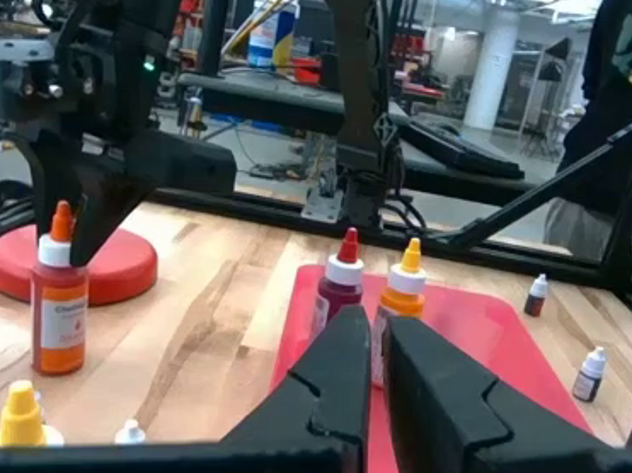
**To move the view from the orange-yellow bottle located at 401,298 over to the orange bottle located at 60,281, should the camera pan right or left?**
left

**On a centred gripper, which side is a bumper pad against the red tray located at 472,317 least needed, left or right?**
left

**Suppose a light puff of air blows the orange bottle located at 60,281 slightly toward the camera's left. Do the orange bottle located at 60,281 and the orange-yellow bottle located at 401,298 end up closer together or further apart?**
further apart

